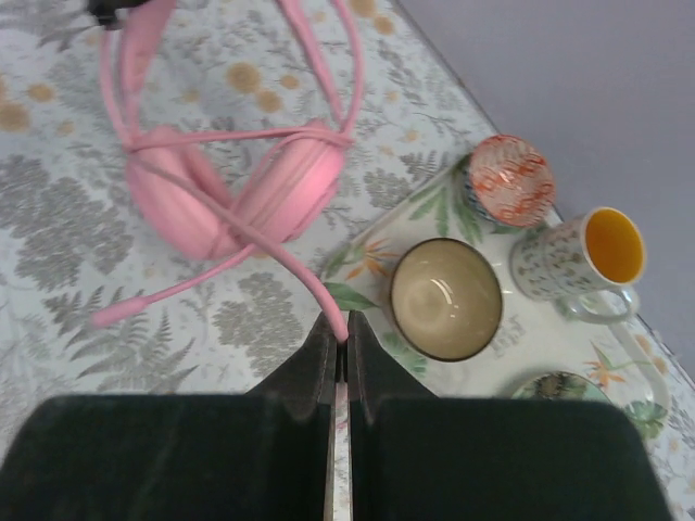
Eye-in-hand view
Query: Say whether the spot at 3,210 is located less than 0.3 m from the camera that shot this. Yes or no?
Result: No.
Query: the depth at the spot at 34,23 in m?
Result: 0.452
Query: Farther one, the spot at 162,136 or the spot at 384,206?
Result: spot at 384,206
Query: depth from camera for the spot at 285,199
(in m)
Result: 0.304
